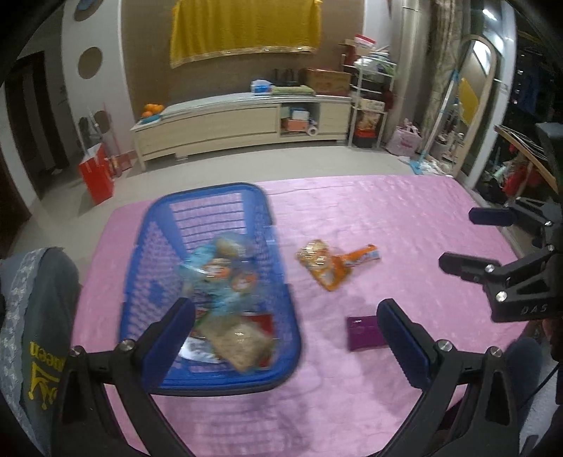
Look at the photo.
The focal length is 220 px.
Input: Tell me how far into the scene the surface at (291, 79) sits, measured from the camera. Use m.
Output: ~1.433 meters
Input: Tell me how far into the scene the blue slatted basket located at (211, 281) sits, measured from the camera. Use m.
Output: ~0.256 meters
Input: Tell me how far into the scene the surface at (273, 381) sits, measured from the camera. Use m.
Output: ~0.139 meters
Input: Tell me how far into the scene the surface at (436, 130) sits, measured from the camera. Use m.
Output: ~1.407 meters
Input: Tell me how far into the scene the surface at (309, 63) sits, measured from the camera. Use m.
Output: ~1.380 meters
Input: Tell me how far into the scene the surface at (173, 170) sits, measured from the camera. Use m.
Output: ~1.375 meters
